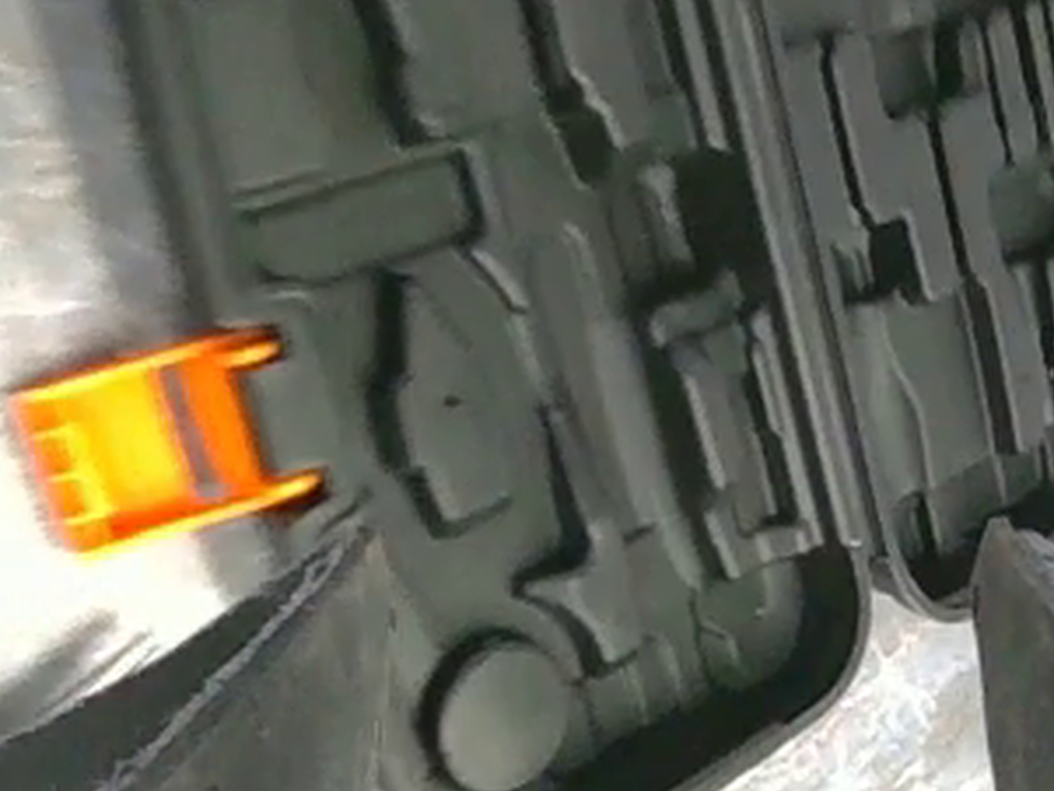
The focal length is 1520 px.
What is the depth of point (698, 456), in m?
0.379
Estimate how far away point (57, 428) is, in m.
0.295
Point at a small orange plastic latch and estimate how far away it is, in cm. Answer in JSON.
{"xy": [138, 439], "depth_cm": 30.2}
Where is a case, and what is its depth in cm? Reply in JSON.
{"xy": [632, 75], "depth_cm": 35.7}
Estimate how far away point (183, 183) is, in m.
0.287
